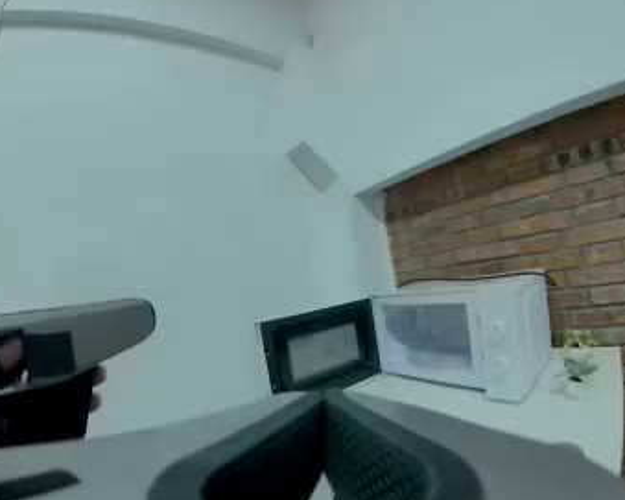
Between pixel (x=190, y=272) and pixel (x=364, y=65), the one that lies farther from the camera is pixel (x=364, y=65).
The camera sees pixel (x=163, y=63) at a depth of 94.5 centimeters.
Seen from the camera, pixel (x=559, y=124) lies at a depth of 62.5 centimeters.
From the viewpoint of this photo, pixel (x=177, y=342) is 82.5 centimeters away.
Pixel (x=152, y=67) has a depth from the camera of 91.6 centimeters.
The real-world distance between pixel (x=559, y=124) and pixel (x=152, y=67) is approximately 145.3 centimeters.
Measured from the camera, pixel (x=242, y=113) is 111.5 centimeters away.
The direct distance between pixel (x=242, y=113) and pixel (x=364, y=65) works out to 55.5 centimeters.
